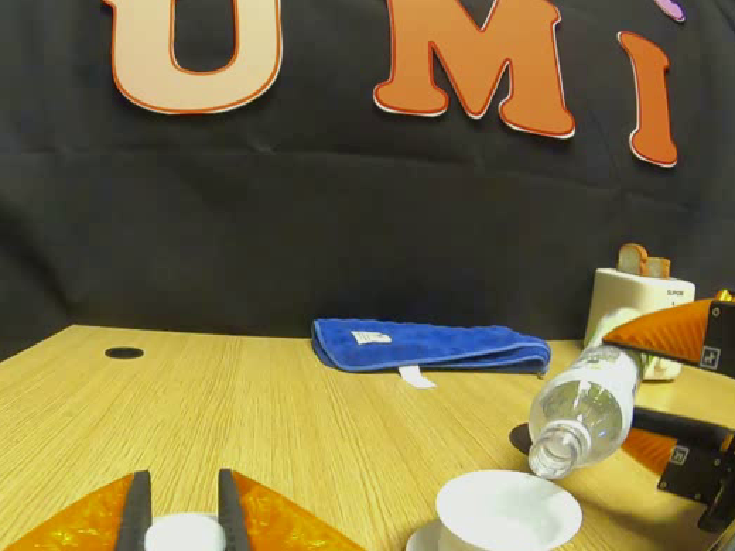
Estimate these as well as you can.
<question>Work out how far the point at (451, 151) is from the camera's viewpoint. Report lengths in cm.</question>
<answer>69.5 cm.</answer>
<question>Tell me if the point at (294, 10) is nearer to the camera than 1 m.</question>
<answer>Yes.</answer>
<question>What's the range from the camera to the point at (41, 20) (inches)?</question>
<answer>19.3 in.</answer>
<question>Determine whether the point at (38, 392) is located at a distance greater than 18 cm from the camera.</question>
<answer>Yes.</answer>
